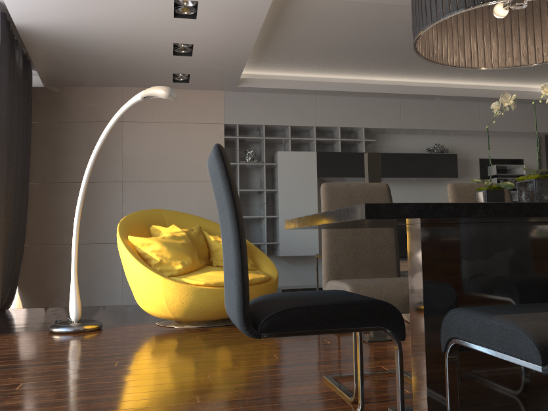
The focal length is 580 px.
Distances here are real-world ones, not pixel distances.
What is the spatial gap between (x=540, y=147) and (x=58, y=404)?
7894mm

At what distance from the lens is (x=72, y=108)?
677cm

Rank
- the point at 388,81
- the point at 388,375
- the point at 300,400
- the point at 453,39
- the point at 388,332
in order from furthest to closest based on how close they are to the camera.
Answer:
the point at 388,81
the point at 388,375
the point at 300,400
the point at 453,39
the point at 388,332

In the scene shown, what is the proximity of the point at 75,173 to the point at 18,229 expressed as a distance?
2.96 ft

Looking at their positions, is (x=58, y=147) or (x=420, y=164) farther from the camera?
(x=420, y=164)

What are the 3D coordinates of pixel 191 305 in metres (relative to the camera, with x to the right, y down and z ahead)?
(-0.62, 0.76, 4.46)

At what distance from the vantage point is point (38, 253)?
666 cm

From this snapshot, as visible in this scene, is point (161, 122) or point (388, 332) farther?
point (161, 122)

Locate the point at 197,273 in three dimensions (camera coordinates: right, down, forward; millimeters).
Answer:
(-616, 555, 4776)

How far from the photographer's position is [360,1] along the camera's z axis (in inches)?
172

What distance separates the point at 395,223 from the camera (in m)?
1.81

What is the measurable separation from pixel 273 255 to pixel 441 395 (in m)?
5.45

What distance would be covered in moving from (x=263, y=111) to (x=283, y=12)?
2.07 meters

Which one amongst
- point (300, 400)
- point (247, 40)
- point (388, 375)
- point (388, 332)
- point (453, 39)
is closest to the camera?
point (388, 332)

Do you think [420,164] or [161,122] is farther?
[420,164]

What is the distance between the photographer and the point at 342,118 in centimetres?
722

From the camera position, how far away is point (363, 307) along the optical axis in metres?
1.71

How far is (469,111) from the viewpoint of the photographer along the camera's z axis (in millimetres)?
7546

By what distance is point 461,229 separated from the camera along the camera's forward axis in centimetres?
195

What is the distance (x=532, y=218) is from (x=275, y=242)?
5.41 m

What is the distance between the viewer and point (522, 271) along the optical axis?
1982mm

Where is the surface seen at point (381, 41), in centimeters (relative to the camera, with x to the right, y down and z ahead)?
(110, -168, 580)

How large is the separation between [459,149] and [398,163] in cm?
119
